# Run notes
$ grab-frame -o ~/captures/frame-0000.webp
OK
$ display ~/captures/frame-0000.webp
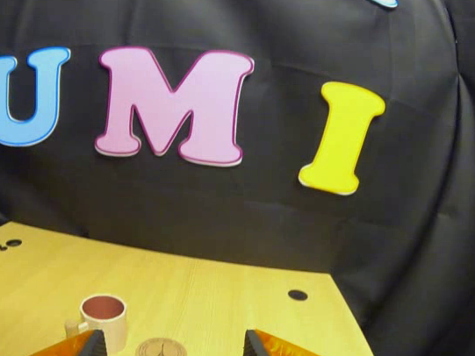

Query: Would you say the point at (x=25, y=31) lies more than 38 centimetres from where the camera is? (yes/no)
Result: Yes
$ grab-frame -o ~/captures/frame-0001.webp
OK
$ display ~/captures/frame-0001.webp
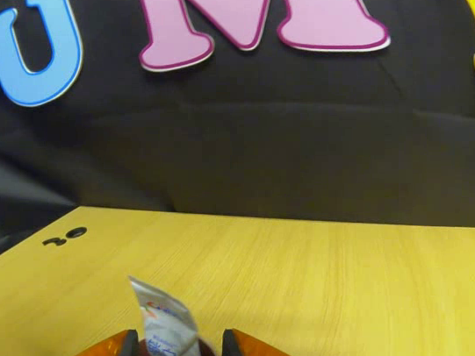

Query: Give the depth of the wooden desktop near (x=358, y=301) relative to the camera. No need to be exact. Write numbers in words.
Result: Twenty-nine centimetres
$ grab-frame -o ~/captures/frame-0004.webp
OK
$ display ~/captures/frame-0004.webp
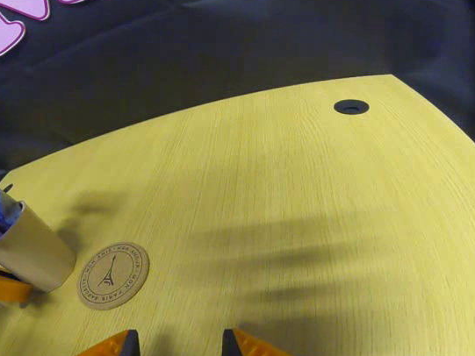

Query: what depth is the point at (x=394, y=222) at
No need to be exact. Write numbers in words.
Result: Twenty-two centimetres
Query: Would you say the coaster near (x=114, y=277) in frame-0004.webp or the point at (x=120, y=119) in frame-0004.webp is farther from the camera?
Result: The point at (x=120, y=119) in frame-0004.webp
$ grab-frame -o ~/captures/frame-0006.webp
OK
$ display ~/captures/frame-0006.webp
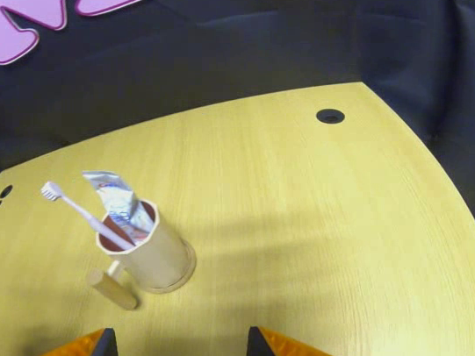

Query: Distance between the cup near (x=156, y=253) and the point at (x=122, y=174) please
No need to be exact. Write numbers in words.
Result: Thirty centimetres
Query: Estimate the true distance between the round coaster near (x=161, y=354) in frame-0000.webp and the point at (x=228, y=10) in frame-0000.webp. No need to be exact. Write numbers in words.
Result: Eighty-one centimetres
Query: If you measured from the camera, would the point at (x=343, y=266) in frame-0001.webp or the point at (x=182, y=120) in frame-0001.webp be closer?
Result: The point at (x=343, y=266) in frame-0001.webp
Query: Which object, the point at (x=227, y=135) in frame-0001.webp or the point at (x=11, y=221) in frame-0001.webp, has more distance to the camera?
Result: The point at (x=11, y=221) in frame-0001.webp
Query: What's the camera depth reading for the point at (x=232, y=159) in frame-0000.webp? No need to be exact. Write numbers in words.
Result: Sixty-seven centimetres
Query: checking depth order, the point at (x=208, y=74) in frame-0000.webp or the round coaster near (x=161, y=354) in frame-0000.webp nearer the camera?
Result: The round coaster near (x=161, y=354) in frame-0000.webp
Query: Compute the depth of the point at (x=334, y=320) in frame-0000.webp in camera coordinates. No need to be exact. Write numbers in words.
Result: Fifty-four centimetres
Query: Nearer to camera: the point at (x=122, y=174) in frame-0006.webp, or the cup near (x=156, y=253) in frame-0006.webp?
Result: The cup near (x=156, y=253) in frame-0006.webp
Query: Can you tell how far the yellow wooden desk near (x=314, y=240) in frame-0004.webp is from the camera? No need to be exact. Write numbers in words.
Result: Twenty-three centimetres
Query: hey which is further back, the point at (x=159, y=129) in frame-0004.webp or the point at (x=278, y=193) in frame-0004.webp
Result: The point at (x=159, y=129) in frame-0004.webp
